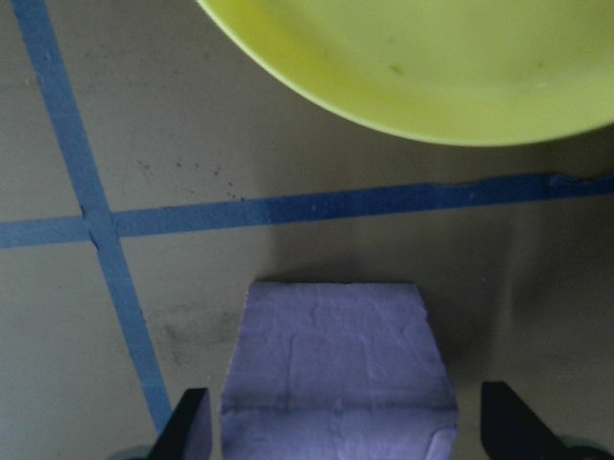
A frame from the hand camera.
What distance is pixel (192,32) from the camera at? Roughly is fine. About 13 centimeters
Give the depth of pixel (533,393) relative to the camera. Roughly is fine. About 19 centimeters
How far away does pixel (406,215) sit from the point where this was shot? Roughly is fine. About 16 centimeters
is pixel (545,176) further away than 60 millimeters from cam Yes
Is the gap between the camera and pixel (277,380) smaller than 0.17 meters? Yes
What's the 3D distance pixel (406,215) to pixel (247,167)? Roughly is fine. About 6 centimeters
